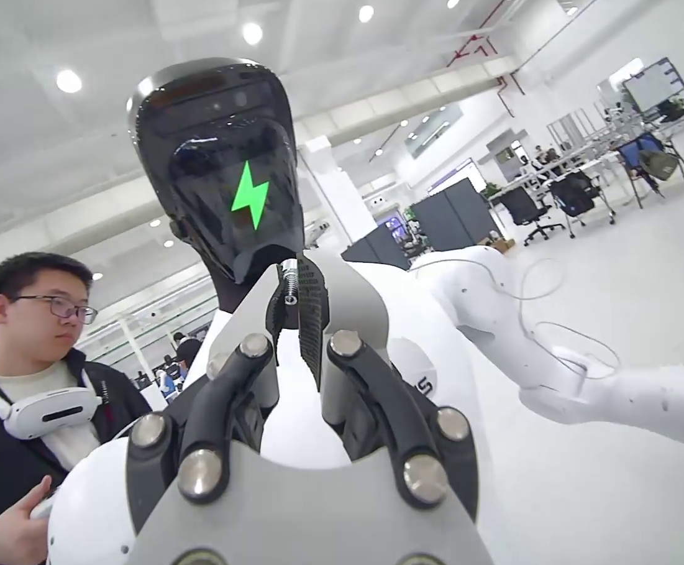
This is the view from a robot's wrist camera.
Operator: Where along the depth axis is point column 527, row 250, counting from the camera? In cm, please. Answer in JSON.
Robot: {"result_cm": 385.1}
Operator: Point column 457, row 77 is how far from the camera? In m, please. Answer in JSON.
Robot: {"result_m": 5.943}
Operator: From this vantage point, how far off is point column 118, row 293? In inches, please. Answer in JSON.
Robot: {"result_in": 207.1}
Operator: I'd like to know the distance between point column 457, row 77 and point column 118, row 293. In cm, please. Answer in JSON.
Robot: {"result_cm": 792.9}
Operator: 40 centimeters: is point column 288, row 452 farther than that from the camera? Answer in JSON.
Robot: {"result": false}
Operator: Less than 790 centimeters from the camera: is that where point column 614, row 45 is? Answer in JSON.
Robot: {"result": true}
